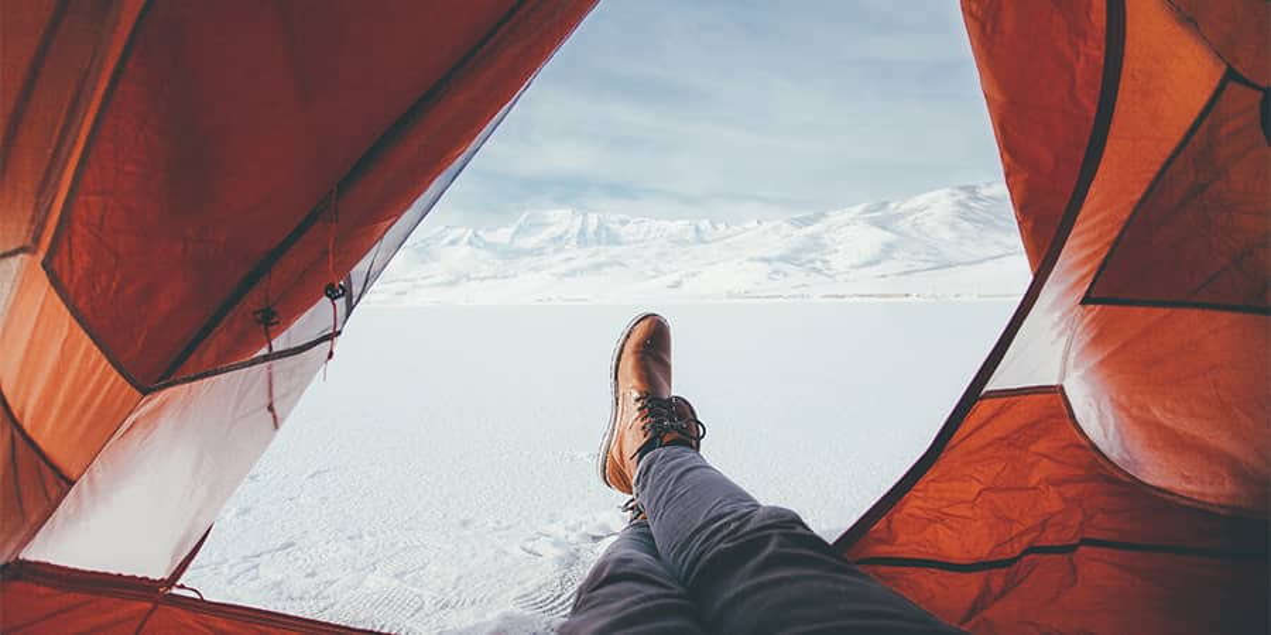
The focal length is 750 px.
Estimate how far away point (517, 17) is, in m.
0.760
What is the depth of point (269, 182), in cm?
67.9
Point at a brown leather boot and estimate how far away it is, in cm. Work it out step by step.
Pixel: (644, 402)
Opposite edges: (630, 493), (654, 315)
Apparent size = sqrt((654 - 630)^2 + (493 - 315)^2) = 180 px
True size ≈ 28.2 cm
Distance from the camera = focal length * true size / apparent size = 750 * 28.2 / 180 = 117.5 cm
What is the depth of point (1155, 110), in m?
0.728
